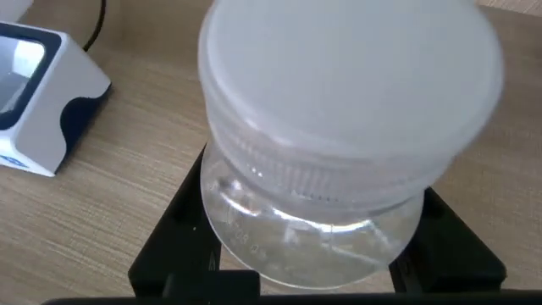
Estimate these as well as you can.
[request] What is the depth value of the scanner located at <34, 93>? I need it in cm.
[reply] 21.9 cm
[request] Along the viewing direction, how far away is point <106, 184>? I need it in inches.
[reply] 9.9 in
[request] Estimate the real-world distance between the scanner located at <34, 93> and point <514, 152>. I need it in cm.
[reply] 43.1 cm
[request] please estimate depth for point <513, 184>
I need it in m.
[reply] 0.249 m
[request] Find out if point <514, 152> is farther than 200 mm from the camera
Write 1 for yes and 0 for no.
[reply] 1
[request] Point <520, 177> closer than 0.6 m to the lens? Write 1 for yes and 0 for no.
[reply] 1
